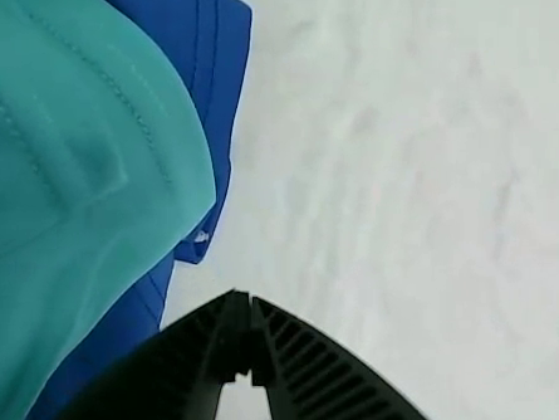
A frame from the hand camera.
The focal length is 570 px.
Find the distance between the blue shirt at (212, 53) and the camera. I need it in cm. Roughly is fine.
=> The depth is 17 centimeters.
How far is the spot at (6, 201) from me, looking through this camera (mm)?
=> Roughly 113 millimeters from the viewpoint.
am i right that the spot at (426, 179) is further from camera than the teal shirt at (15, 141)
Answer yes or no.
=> yes
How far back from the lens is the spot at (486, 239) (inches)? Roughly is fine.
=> Roughly 8 inches from the viewpoint.
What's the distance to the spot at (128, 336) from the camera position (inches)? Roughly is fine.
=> It's roughly 7 inches from the lens.
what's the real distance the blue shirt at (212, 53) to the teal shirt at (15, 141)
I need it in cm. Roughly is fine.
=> Best guess: 7 centimeters.
